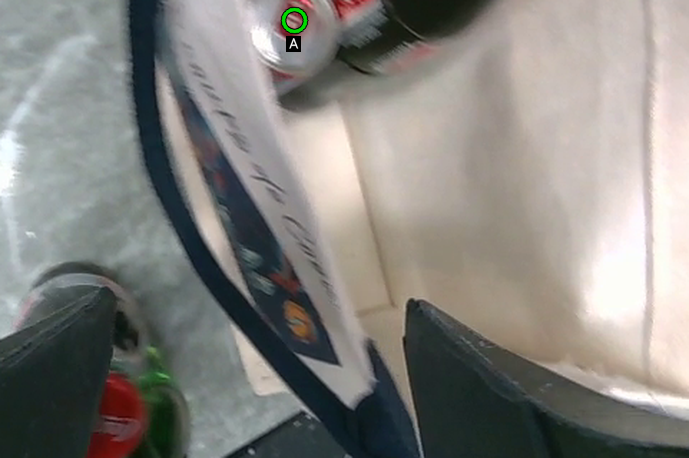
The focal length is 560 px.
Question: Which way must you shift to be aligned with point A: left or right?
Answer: Right

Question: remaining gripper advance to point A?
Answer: 0.187 meters

